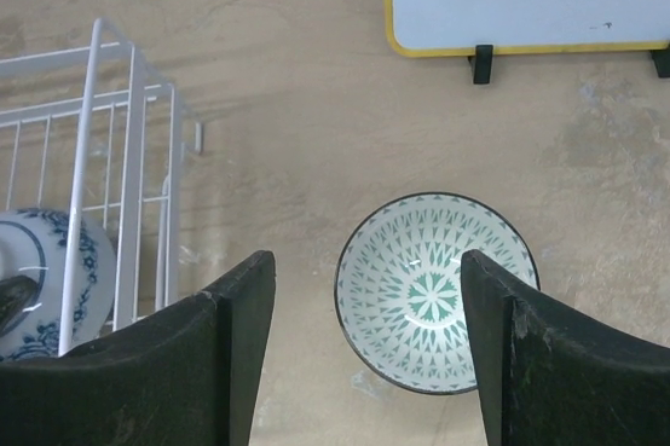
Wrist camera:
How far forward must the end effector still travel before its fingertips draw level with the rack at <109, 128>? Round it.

24 cm.

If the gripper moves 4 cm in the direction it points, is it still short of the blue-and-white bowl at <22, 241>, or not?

Yes.

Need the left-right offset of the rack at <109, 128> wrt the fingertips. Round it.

23 cm to the left.

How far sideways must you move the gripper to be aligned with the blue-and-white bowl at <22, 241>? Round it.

21 cm to the left.

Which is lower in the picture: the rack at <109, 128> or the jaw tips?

The jaw tips.

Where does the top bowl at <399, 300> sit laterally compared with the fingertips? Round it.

2 cm to the right.

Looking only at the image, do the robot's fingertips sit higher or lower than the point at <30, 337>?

Higher.

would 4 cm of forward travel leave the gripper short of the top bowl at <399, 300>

Yes.

